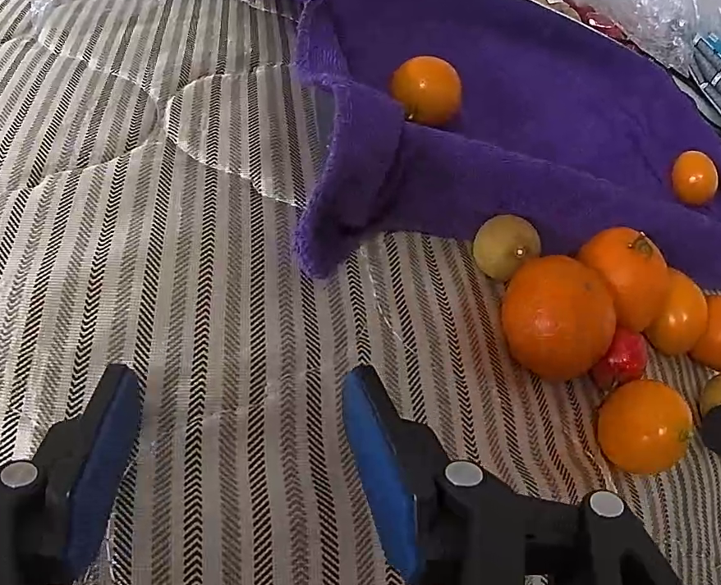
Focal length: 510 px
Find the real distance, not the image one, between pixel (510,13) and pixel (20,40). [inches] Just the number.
12.3
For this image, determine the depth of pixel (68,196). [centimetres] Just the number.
14.1
